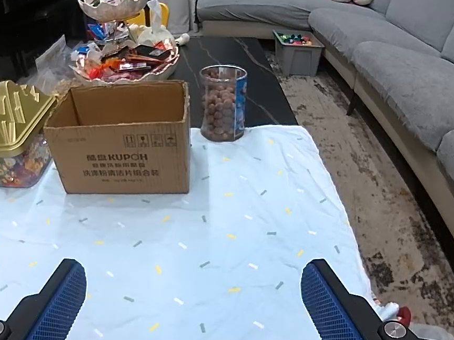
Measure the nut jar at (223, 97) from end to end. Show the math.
Actual size: about 17.0 cm
Opposite edges: (223, 64), (224, 142)
Apparent size = sqrt((224 - 223)^2 + (142 - 64)^2) = 78 px
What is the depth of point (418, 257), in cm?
85.3
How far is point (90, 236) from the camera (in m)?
0.501
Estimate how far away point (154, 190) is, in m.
0.563
